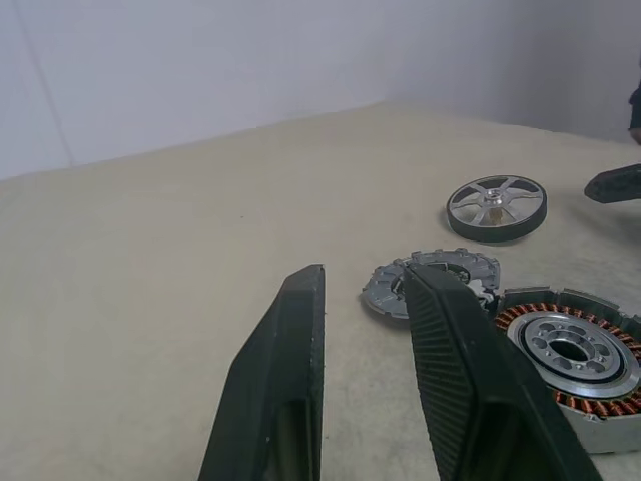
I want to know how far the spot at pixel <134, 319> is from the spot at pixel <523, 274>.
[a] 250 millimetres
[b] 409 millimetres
a
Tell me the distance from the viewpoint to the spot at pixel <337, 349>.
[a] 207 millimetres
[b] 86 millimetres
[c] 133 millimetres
a
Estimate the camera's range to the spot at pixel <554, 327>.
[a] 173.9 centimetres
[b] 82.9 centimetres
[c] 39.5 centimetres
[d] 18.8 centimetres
d
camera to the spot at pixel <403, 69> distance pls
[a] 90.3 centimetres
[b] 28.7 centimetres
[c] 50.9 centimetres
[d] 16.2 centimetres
a
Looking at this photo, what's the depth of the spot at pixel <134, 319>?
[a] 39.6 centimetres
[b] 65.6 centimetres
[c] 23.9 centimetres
c
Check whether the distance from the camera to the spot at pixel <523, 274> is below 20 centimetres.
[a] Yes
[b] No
b
